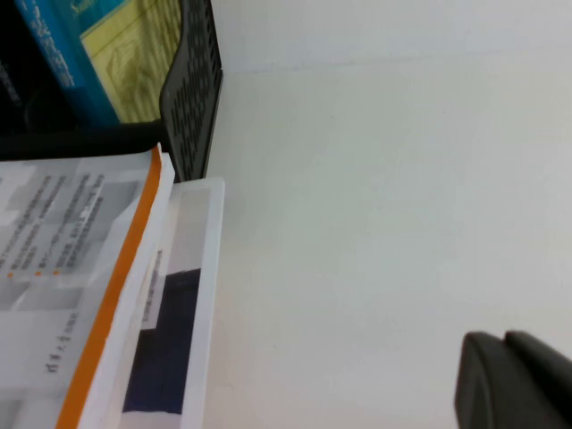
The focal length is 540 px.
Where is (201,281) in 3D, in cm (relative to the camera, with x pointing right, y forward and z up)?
(-4.3, 28.3, -2.9)

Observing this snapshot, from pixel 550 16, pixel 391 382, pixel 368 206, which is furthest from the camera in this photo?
pixel 550 16

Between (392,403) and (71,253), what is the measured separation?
0.597 feet

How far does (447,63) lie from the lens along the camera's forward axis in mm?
551

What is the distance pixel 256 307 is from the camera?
1.079 ft

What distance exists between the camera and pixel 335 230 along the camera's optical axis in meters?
0.38

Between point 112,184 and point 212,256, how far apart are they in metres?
0.08

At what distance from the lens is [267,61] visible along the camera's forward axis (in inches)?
22.52

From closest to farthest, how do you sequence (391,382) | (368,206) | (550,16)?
(391,382), (368,206), (550,16)

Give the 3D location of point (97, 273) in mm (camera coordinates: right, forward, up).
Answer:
(-92, 271, -23)

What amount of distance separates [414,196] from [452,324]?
0.12 m

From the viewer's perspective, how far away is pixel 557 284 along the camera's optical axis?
1.079 ft

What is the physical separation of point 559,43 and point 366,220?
340mm

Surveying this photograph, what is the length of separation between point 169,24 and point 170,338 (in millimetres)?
321

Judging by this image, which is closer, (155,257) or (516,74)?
(155,257)

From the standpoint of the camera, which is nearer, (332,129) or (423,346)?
(423,346)

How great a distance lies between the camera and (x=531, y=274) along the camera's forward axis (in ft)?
1.10

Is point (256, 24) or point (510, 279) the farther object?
point (256, 24)

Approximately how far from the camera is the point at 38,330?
24.6 centimetres

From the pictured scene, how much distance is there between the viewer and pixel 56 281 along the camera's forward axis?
0.27 metres

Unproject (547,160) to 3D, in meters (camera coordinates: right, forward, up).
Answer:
(0.203, 0.421, 0.051)

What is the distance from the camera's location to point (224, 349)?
30.7 cm

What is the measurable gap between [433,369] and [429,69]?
35.1cm
